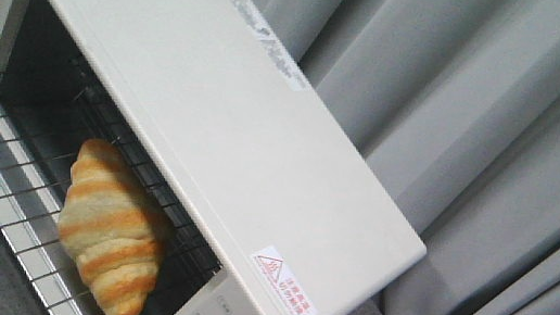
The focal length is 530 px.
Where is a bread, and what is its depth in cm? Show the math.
Position in the image: (114, 229)
Endpoints: (71, 179), (153, 288)
Size in the image = √((153 − 71)² + (288 − 179)²) = 136 px
True size ≈ 10.5 cm
Depth = focal length × true size / size in the image = 530 × 10.5 / 136 = 40.9 cm
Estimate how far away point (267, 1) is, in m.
0.706
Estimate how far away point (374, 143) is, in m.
0.675
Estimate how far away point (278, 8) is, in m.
0.681
